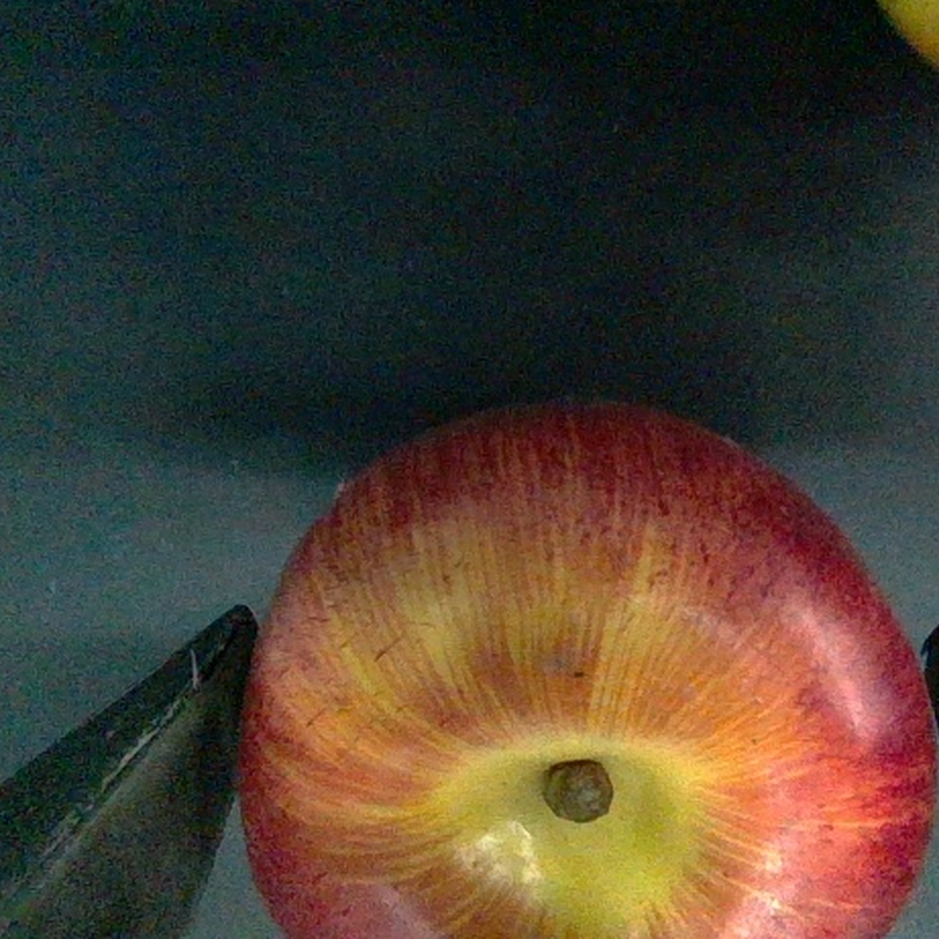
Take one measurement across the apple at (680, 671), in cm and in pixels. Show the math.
Actual span ≈ 6.8 cm
Edges: (253, 671), (919, 671)
Apparent span = 919 - 253 = 666 px
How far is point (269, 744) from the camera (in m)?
0.079
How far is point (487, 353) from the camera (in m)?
0.137
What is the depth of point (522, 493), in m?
0.075
